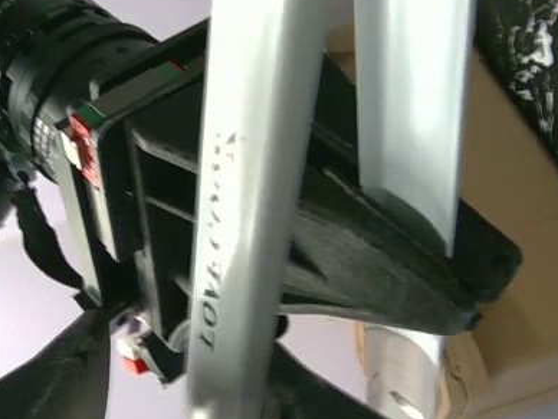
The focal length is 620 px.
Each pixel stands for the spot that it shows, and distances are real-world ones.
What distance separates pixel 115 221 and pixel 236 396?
0.069 m

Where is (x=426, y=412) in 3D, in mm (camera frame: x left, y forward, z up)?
(-29, 126, -40)

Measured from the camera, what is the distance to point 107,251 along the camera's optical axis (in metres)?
0.181

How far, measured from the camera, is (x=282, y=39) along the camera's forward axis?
0.079 metres

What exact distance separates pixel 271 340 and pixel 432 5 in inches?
2.22

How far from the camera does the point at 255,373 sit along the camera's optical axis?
0.103 m

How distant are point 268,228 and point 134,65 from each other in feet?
0.254

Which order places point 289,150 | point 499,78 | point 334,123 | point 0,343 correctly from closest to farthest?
point 289,150, point 334,123, point 499,78, point 0,343

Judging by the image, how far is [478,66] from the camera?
26.94 inches

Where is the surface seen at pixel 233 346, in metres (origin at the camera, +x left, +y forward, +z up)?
(0.008, 0.102, -0.023)

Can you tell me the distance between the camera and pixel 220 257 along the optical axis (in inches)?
3.82

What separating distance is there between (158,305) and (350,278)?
0.255 feet

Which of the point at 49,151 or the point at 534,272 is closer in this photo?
the point at 49,151

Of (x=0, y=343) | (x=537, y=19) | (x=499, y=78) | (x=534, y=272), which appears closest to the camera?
(x=534, y=272)

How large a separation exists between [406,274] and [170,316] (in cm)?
9.6

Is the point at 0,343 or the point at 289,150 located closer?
the point at 289,150

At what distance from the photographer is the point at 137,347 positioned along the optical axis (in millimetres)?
253

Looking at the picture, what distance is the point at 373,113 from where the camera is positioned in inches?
4.50

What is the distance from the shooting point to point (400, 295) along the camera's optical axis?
0.125 metres

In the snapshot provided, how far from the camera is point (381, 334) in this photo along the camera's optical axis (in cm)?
13.9

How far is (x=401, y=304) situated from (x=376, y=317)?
1.0cm

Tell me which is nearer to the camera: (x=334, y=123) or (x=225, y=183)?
(x=225, y=183)

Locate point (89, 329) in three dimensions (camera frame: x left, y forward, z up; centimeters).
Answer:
(4.0, 12.5, -2.5)
